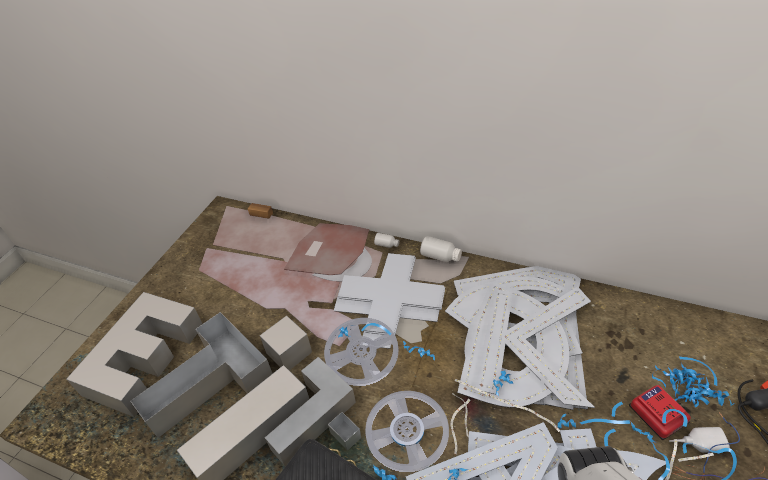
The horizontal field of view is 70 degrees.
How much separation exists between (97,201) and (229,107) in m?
0.949

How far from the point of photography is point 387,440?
116.0 centimetres

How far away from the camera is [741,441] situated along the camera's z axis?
1.108 m

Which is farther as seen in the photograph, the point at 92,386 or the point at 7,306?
the point at 7,306

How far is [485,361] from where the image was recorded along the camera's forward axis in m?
1.257

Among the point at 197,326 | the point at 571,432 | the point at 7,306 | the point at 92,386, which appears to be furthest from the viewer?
the point at 7,306

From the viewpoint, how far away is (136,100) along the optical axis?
162.0 cm

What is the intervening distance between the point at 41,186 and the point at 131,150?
0.681 m

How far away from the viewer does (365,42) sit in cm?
120.1

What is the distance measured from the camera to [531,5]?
1.017 meters

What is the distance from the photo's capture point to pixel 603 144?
3.788ft

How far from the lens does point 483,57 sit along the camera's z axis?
112.2 cm

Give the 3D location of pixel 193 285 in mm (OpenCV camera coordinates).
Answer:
(-530, 126, 1516)

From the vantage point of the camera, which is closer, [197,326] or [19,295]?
[197,326]

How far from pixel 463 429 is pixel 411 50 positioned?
0.820 meters

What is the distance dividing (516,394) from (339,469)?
417 millimetres

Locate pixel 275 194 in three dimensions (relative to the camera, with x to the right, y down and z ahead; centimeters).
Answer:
(-33.4, -14.0, 167.8)

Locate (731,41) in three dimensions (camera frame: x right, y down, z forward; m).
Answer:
(0.595, -0.340, 0.935)

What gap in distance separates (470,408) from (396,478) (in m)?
0.223

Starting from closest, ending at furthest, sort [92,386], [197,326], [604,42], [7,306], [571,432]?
[604,42] < [571,432] < [92,386] < [197,326] < [7,306]

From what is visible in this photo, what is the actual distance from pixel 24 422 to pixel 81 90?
98.8cm

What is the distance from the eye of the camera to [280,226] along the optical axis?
1661 millimetres

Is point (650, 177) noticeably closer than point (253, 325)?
Yes
